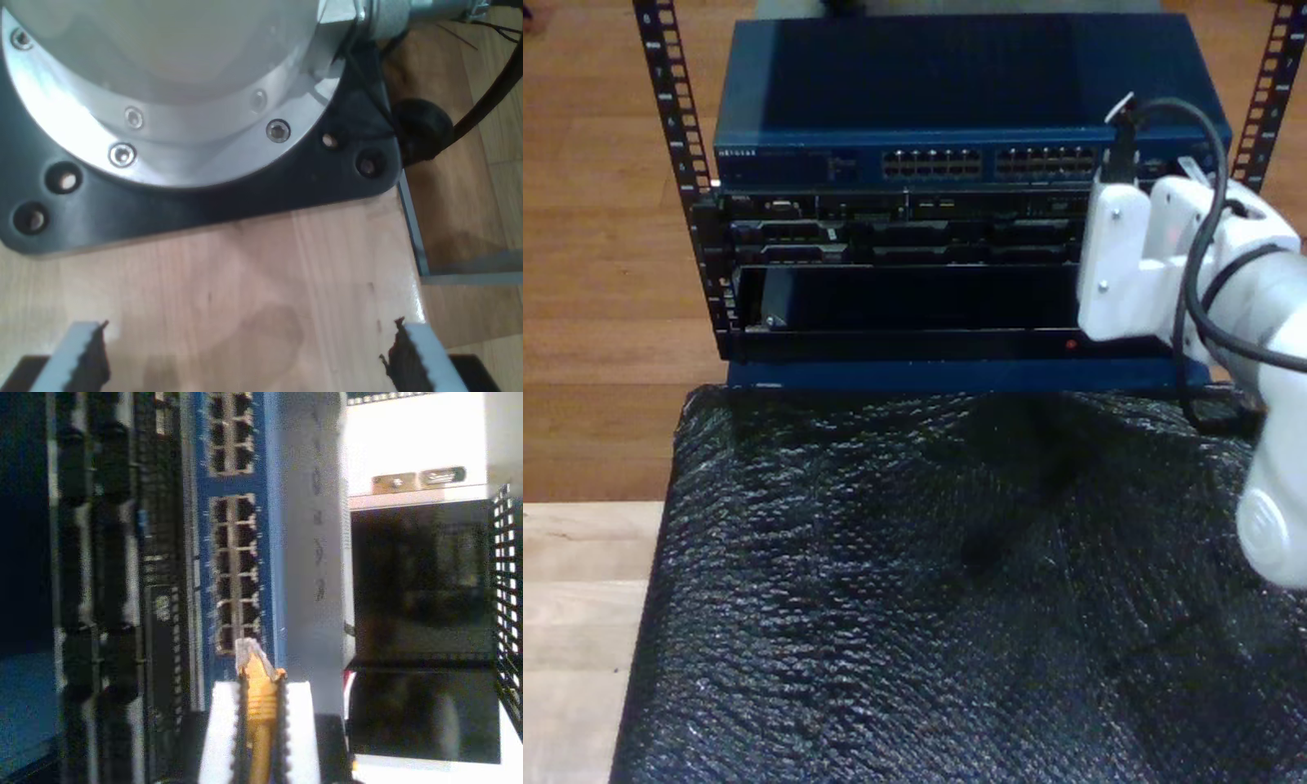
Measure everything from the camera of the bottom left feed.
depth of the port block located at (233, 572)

27.1 cm

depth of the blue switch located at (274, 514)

26.8 cm

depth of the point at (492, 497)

58.2 cm

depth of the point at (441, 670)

88.7 cm

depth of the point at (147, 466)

27.4 cm

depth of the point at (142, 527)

27.3 cm

